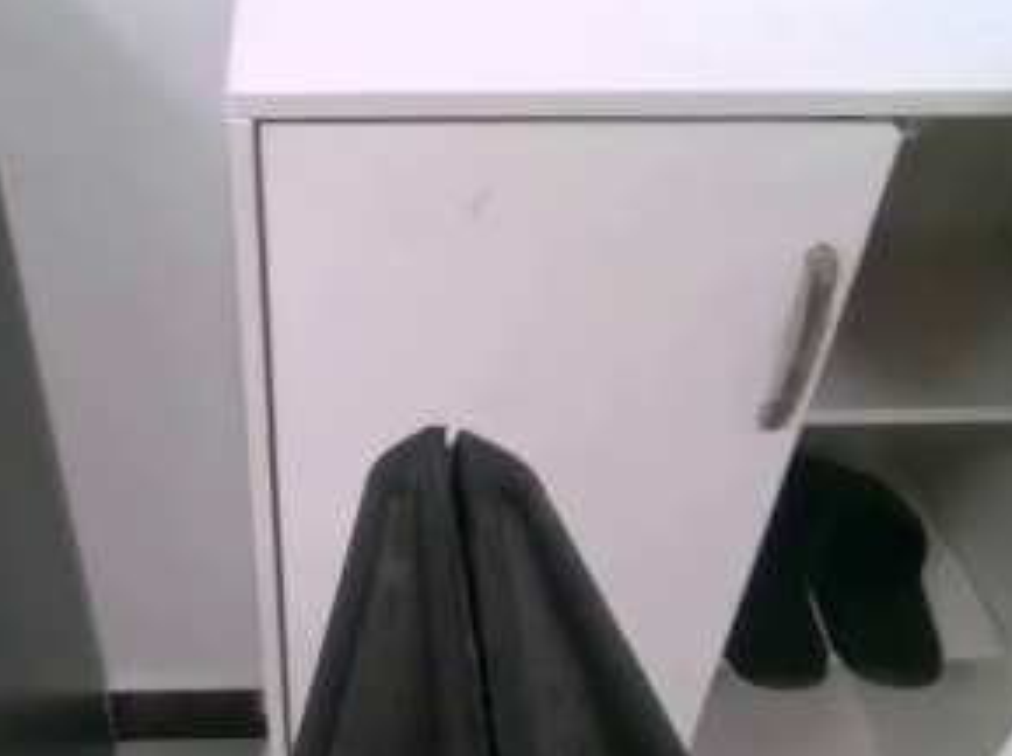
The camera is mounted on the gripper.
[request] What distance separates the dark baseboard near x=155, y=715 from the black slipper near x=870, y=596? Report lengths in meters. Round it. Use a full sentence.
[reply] From the dark baseboard near x=155, y=715 to the black slipper near x=870, y=596 it is 0.67 m.
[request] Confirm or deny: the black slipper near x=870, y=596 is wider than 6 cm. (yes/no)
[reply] yes
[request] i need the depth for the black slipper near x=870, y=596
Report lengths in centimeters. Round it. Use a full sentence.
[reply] The distance between the lens and the black slipper near x=870, y=596 is 80 cm.
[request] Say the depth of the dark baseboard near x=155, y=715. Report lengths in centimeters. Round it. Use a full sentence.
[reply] The z-distance from the camera to the dark baseboard near x=155, y=715 is 115 cm.
